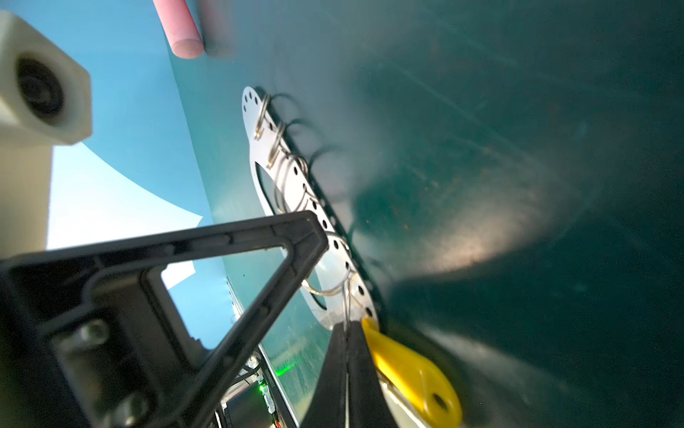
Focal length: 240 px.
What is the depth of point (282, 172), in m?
0.132
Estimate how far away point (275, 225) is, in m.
0.086
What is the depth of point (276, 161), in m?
0.134
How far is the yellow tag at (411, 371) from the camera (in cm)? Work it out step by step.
Actual size ≈ 1.4 cm
Edge pixels: (395, 388), (425, 358)
Apparent size = √((425 - 395)² + (388 - 358)²) = 42 px
Distance from the camera = focal length × actual size / apparent size = 240 × 1.4 / 42 = 8.0 cm
